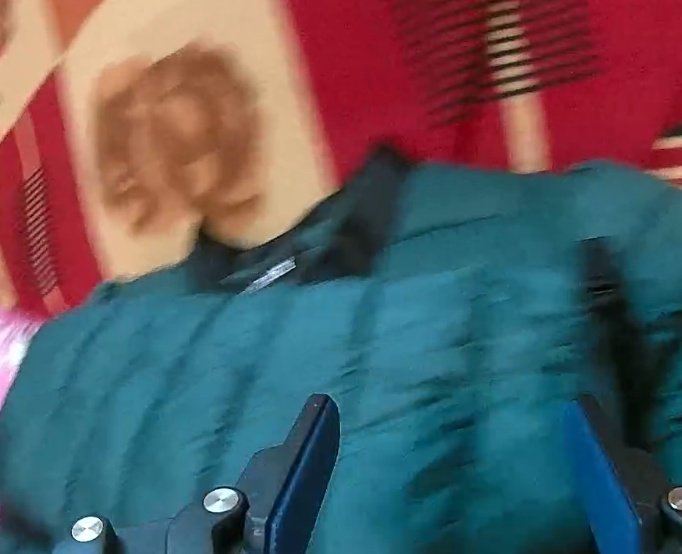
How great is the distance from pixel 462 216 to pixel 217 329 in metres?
0.13

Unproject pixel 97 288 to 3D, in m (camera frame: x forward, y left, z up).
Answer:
(0.370, 0.208, -0.009)

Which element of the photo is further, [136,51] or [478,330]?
[136,51]

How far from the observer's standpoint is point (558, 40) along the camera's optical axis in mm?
218

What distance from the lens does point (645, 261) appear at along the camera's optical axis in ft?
0.54

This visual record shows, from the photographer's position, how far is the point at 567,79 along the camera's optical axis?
0.729 feet

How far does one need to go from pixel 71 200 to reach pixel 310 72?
302 mm

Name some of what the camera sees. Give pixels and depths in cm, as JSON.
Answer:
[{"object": "jacket", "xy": [440, 339], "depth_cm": 16.0}, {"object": "collar", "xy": [362, 214], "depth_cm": 25.5}]

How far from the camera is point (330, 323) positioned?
18.7 cm

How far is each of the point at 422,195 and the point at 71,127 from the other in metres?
0.37

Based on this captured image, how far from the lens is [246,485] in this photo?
8.6cm

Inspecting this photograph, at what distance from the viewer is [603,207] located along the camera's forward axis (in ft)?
0.61

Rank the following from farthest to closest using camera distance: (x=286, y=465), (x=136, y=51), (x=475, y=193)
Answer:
(x=136, y=51), (x=475, y=193), (x=286, y=465)

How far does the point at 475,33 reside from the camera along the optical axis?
0.772 ft

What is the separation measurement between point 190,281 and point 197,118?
4.61 inches

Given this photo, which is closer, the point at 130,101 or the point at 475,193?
the point at 475,193

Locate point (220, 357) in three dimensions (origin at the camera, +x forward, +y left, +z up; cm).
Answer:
(19.9, 5.2, -3.4)

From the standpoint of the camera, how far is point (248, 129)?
31.5cm
